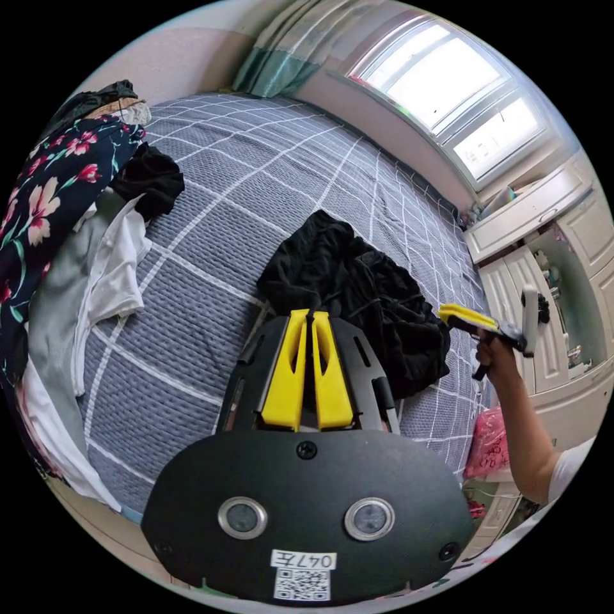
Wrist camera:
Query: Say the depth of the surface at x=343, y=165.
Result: 0.563 m
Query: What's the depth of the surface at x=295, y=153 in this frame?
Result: 0.448 m
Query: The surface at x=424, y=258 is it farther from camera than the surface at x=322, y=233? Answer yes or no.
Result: yes
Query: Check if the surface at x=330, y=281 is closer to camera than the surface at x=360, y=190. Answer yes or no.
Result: yes
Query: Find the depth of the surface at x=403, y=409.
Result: 0.343 m
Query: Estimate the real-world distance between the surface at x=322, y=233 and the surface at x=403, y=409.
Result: 0.421 m
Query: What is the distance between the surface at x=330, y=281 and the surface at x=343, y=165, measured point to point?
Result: 0.582 m
